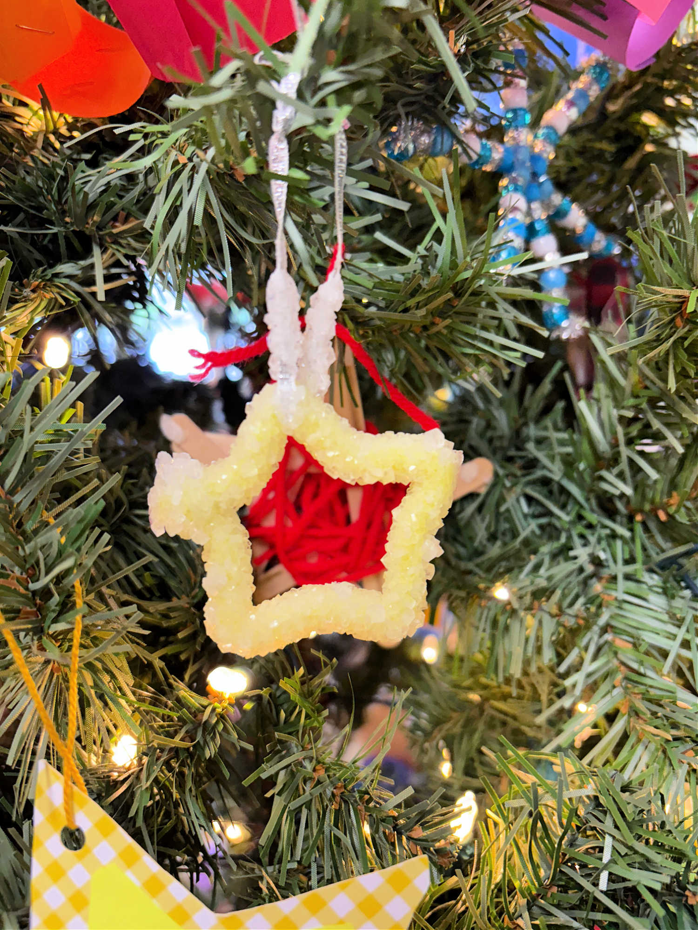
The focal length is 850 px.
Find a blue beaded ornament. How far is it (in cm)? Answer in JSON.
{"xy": [524, 175], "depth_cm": 26.0}
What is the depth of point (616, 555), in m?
0.24
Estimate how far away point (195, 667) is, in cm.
22.6
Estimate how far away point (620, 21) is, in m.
0.21
